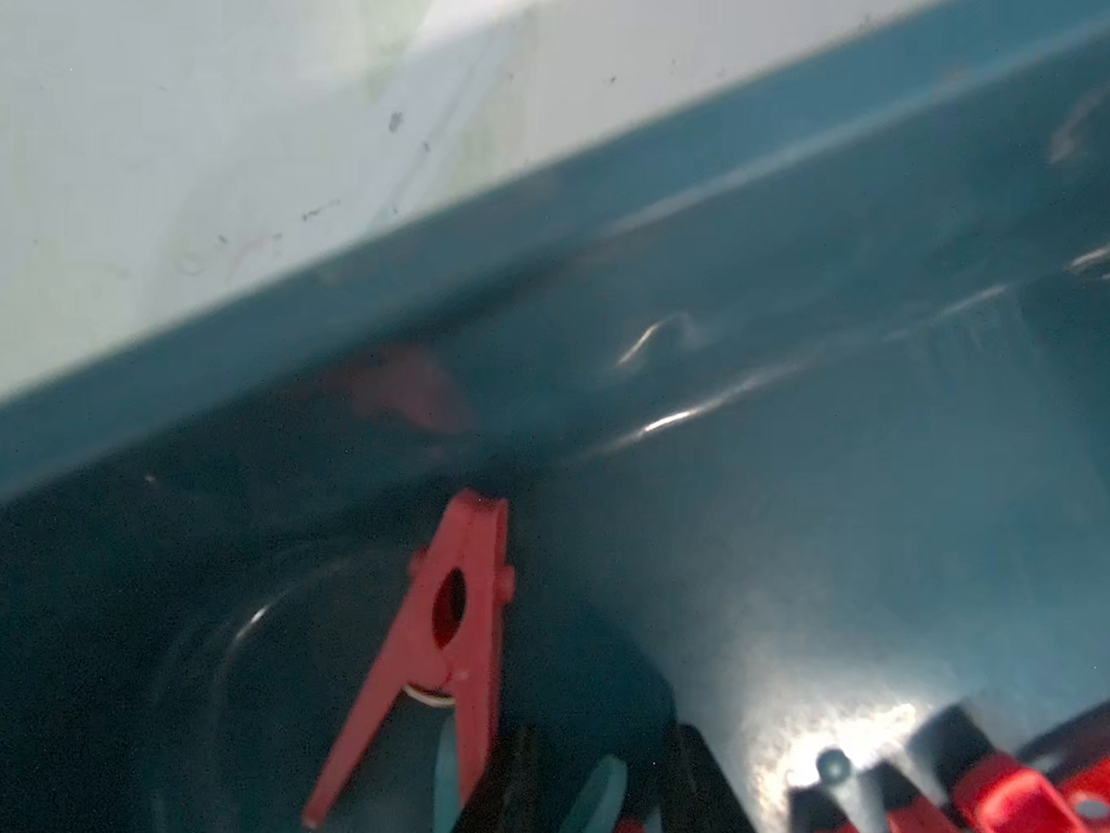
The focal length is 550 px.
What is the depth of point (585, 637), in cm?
9.3
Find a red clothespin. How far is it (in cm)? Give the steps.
Position in the image: (443, 648)
Edge pixels: (380, 653), (498, 704)
Size in the image = √((498 − 380)² + (704 − 653)²) = 129 px
Real size ≈ 2.1 cm
Depth = focal length × real size / size in the image = 550 × 2.1 / 129 = 9.0 cm
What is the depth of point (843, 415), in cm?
9.5
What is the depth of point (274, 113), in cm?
9.6
